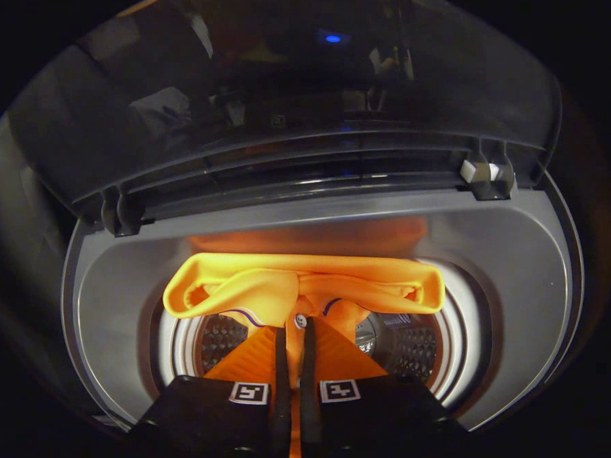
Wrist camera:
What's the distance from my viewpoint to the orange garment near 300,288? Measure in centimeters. 12.8 cm from the camera.
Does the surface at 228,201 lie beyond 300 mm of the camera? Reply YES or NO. NO
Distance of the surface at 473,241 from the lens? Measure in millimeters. 120 mm from the camera.
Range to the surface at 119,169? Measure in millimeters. The depth is 92 mm.
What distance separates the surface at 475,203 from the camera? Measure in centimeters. The camera is 9.4 cm from the surface at 475,203.
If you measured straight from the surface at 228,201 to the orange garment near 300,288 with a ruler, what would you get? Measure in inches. Approximately 2.8 in.
